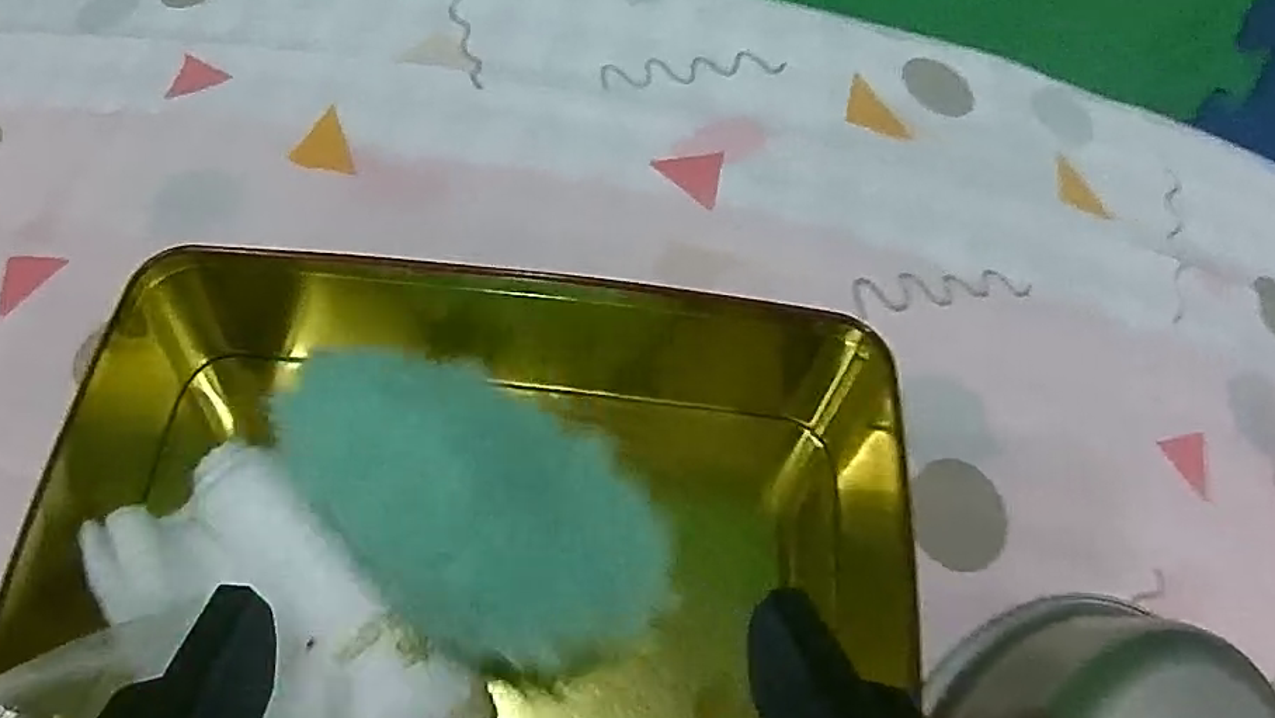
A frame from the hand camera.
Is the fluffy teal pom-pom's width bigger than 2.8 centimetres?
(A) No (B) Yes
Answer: (B)
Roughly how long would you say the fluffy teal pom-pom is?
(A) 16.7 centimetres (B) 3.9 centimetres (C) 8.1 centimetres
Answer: (C)
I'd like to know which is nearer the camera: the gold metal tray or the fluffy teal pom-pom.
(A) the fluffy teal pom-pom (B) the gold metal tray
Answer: (A)
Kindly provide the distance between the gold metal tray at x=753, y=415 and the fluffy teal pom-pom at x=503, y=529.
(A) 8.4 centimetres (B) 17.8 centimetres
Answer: (A)
